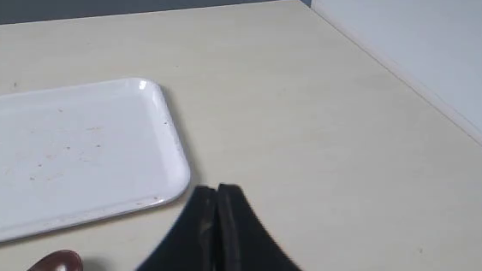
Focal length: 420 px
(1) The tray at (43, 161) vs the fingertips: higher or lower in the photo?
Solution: Higher
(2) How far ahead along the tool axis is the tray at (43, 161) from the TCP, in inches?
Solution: 9.5 inches
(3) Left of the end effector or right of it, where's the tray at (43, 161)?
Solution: Left
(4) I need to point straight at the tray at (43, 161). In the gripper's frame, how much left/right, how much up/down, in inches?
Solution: 6.1 inches left, then 4.4 inches down
